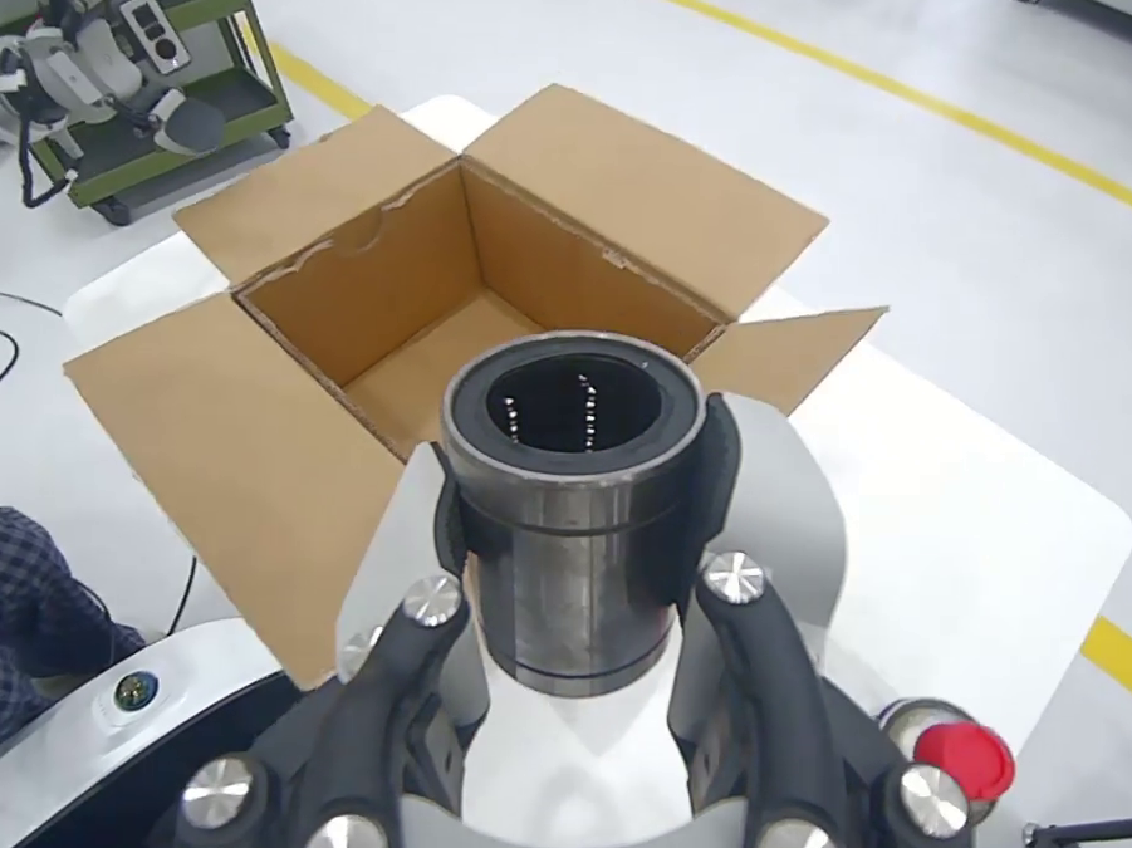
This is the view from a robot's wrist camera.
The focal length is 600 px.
How long is the metal cylinder at pixel <568, 567>, measured along its longest visible side?
7.7 cm
Give me the depth of the metal cylinder at pixel <568, 567>.
10.8 cm
To pick up the metal cylinder at pixel <568, 567>, how wide is it across?
4.1 cm
